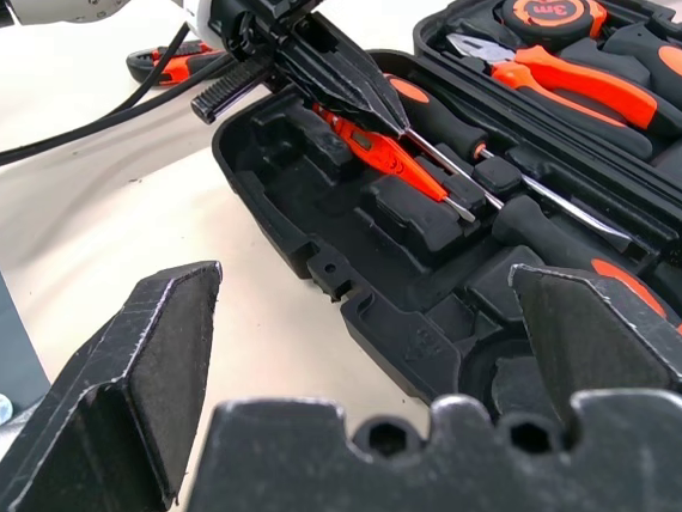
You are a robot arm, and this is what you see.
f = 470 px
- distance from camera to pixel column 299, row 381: 202 mm.
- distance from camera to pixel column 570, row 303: 83 mm.
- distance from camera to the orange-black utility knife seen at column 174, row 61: 334 mm.
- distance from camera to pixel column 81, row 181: 287 mm.
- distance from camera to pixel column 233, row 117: 259 mm.
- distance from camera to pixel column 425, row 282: 218 mm.
